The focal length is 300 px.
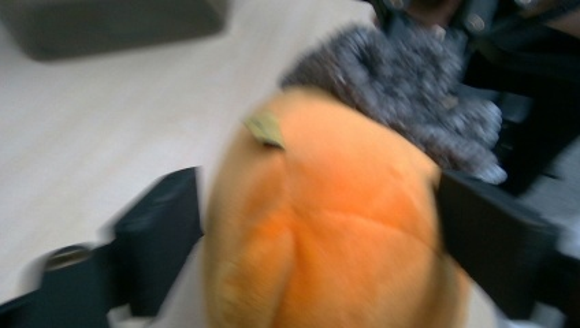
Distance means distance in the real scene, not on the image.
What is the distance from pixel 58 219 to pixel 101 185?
3.1cm

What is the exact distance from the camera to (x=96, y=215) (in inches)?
7.27

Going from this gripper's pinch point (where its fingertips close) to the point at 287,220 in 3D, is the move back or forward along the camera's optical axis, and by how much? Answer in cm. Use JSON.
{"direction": "back", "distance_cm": 2.9}

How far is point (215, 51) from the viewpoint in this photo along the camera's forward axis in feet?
1.020

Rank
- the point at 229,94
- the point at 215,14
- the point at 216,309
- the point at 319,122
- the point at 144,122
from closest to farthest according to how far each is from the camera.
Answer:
the point at 216,309
the point at 319,122
the point at 144,122
the point at 229,94
the point at 215,14

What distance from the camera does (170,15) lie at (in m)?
0.336

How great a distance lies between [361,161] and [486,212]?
1.48 inches

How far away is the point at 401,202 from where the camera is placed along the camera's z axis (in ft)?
0.286

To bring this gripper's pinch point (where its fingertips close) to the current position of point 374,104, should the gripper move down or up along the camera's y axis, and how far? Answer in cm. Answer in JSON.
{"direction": "up", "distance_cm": 3.0}

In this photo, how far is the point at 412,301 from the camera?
0.269ft

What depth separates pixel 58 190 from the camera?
0.192 m

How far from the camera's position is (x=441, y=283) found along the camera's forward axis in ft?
0.257

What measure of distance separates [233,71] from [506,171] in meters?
0.436

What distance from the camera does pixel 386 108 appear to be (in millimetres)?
112

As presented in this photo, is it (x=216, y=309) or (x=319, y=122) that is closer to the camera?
(x=216, y=309)

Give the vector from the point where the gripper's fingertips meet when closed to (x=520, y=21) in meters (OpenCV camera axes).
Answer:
(0.096, -0.073, 0.021)

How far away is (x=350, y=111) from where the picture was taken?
110 mm

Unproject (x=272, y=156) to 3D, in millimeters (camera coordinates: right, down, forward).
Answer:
(-5, -2, 88)

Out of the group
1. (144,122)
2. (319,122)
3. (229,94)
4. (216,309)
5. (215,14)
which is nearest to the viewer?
(216,309)

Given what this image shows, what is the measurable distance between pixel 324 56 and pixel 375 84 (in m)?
0.022

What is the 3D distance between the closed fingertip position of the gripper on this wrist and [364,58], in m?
0.053

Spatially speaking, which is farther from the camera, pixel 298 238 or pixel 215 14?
pixel 215 14

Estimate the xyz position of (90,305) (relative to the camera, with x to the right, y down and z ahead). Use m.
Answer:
(-0.035, 0.025, 0.052)

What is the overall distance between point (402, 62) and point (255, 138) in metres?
0.070

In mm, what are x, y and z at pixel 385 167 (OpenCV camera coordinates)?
(31, 1, 97)

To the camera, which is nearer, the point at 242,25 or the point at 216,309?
the point at 216,309

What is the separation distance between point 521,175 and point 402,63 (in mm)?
451
